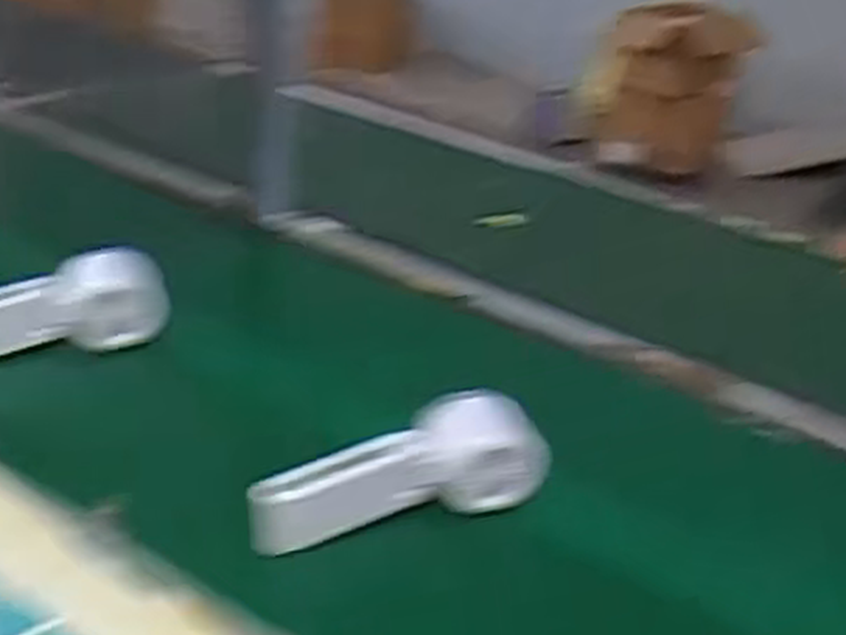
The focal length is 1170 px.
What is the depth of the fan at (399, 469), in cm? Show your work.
Edge pixels: (248, 500), (546, 441)
Physical size ≈ 17.7 cm
Size in the image = √((546 − 248)² + (500 − 441)²) = 304 px
Depth = focal length × physical size / size in the image = 1170 × 17.7 / 304 = 68.1 cm
